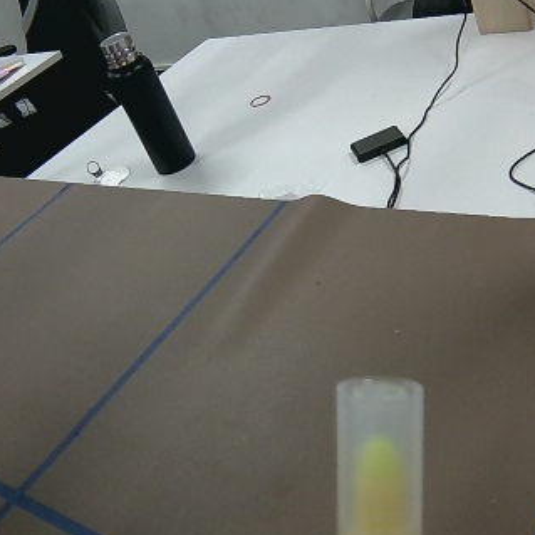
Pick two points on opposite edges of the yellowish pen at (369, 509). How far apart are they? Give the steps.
Real size ≈ 1.6 cm
Endpoints: (337, 509), (421, 509)
Size in pixels = 421 − 337 = 84 px
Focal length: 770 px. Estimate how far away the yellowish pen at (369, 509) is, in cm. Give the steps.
Depth = focal length × real size / size in pixels = 770 × 1.6 / 84 = 14.7 cm
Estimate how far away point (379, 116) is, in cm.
117.5
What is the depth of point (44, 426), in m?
0.683
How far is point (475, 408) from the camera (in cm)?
53.7
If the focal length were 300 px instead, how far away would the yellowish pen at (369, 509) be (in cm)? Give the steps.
Depth = focal length × real size / size in pixels = 300 × 1.6 / 84 = 5.7 cm
